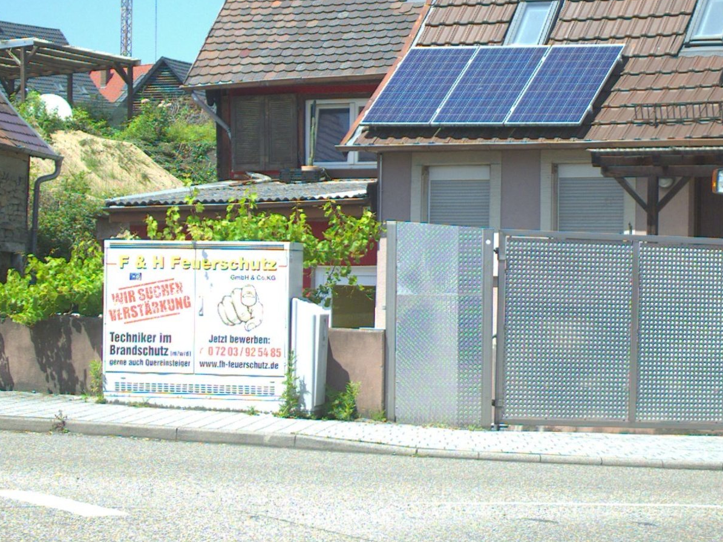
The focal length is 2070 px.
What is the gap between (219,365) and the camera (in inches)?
756

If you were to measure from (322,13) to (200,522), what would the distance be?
20430mm

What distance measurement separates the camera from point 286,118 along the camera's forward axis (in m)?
30.7

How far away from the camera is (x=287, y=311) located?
19.1 meters

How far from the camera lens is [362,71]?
29648 millimetres

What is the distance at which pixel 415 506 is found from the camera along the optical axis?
12637mm

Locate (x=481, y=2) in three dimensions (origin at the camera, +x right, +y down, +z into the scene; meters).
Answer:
(1.56, -3.48, 27.12)

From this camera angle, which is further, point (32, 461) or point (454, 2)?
point (454, 2)

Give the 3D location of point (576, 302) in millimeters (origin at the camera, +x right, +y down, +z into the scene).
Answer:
(2036, 294, 19646)

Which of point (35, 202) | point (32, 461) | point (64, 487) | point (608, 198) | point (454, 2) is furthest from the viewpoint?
point (35, 202)

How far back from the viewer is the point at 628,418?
19.7 metres

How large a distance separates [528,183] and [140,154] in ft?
79.1

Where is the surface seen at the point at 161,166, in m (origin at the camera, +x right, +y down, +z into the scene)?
(-4.62, -2.42, 47.96)

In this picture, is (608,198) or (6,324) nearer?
(6,324)

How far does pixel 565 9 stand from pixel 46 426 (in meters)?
11.4

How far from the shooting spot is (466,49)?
26.6 m

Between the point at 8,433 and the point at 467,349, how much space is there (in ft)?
14.7

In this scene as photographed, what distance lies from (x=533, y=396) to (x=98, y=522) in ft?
29.8

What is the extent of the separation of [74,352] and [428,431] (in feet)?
12.4

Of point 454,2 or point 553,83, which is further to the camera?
point 454,2

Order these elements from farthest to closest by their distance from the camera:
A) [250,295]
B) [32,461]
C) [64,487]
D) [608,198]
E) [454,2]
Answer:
1. [454,2]
2. [608,198]
3. [250,295]
4. [32,461]
5. [64,487]

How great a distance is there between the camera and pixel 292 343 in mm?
19077

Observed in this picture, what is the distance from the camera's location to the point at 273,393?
19.1 m
